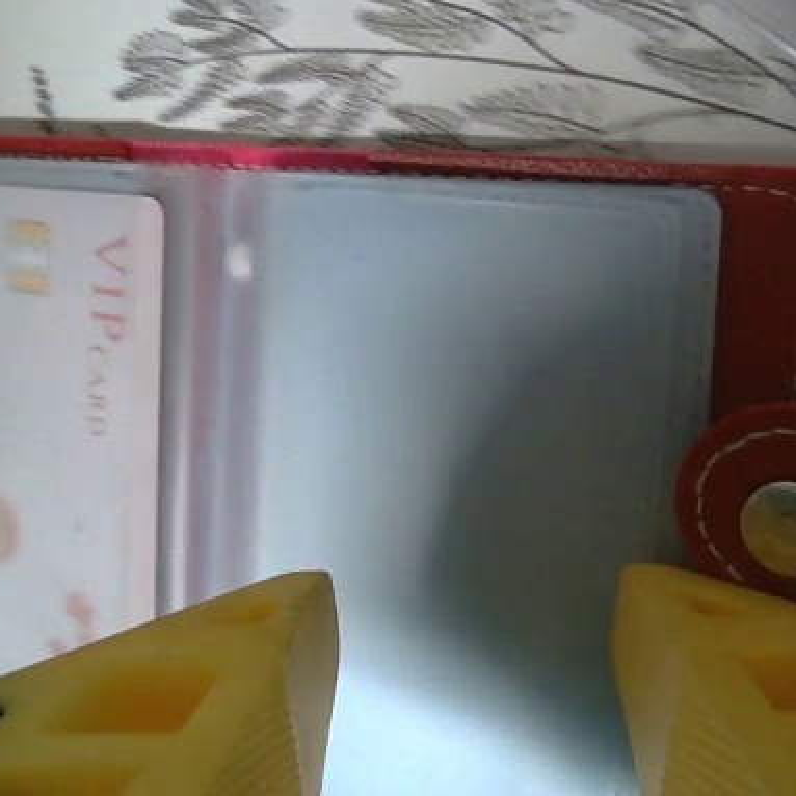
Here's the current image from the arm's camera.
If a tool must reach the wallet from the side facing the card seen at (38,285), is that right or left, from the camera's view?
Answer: left
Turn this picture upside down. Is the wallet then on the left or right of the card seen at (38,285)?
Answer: left
